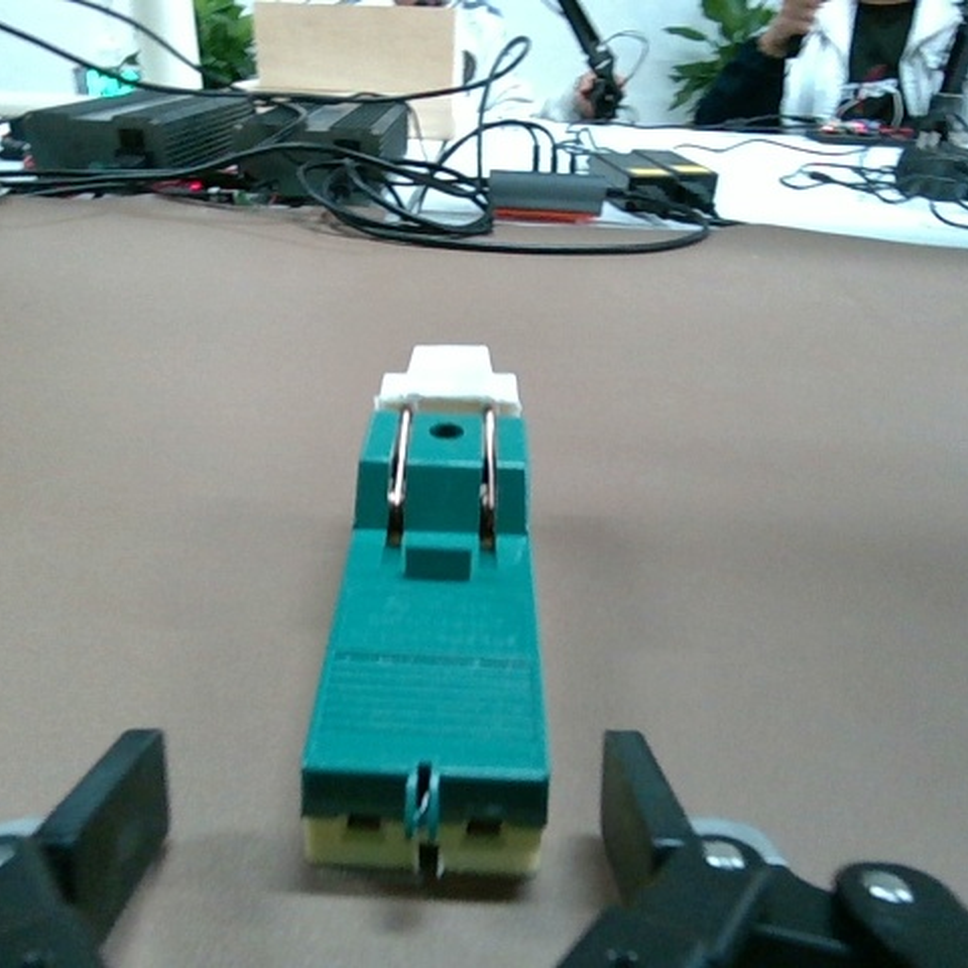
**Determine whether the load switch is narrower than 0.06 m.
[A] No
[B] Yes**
B

